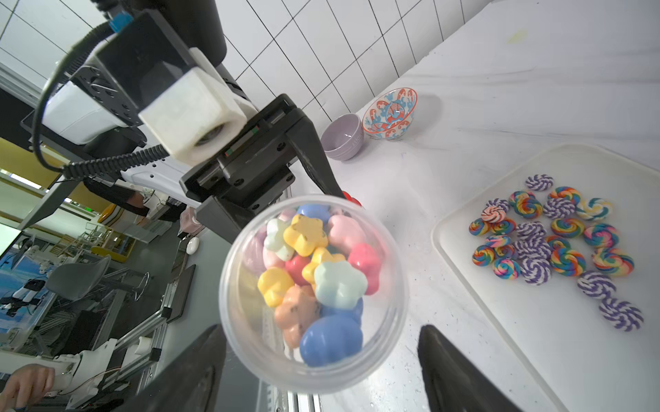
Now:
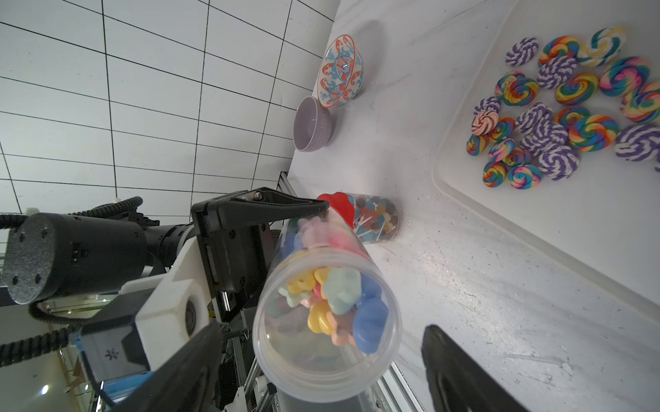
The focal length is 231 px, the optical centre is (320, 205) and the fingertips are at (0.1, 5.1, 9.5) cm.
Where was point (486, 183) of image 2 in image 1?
[473, 260]
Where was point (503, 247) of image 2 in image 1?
[465, 316]
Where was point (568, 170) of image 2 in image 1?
[541, 279]
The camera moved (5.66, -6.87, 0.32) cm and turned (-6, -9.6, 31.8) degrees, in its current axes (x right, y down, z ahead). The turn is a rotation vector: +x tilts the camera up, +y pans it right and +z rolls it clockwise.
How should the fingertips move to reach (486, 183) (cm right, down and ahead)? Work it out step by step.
Match in image 1: (473, 260)
Lens distortion: small, but non-square pixels can throw off triangulation
Depth ≈ 26.3 cm
Right of the camera = (x − centre x) × depth / focal length = (486 − 320) × 26.3 / 231 = 18.9 cm
Down from the camera = (y − centre y) × depth / focal length = (183 − 205) × 26.3 / 231 = -2.5 cm
From the fingertips = (right, down, depth) − fingertips = (18.9, -2.5, 26.3) − (0.1, 5.1, 9.5) = (18.8, -7.6, 16.8) cm
If I closed now, would that point be between the fingertips? no
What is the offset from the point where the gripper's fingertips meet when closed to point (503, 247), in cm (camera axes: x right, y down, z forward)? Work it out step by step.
Match in image 1: (465, 316)
Lens distortion: small, but non-square pixels can throw off triangulation
Depth ≈ 25.1 cm
Right of the camera ≈ 20.0 cm
Down from the camera ≈ 4.2 cm
From the fingertips = (right, down, depth) − fingertips = (20.0, 4.2, 25.1) − (0.1, 5.1, 9.5) = (19.9, -0.9, 15.6) cm
If I closed now, would that point be between the fingertips? no
